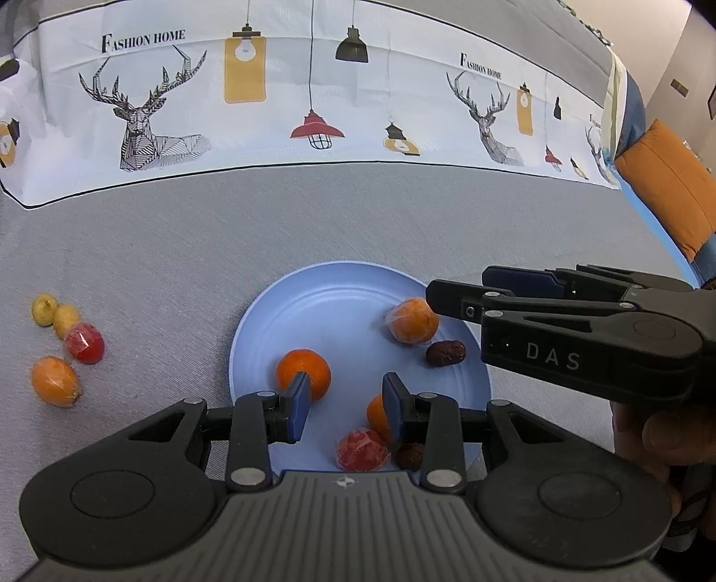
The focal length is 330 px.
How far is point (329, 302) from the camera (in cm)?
27.8
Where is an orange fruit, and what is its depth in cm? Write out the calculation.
Pixel: (299, 360)
Opposite edges: (278, 364), (330, 381)
Span in the image = sqrt((330 - 278)**2 + (381 - 364)**2) = 55 px
True span ~ 3.7 cm
Depth = focal length * true span / span in the image = 330 * 3.7 / 55 = 22.2 cm
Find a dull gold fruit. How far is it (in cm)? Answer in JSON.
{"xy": [66, 318], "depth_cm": 18.8}
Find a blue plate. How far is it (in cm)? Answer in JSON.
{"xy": [329, 310], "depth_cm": 27.5}
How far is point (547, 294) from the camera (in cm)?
17.2
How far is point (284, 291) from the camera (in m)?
0.258
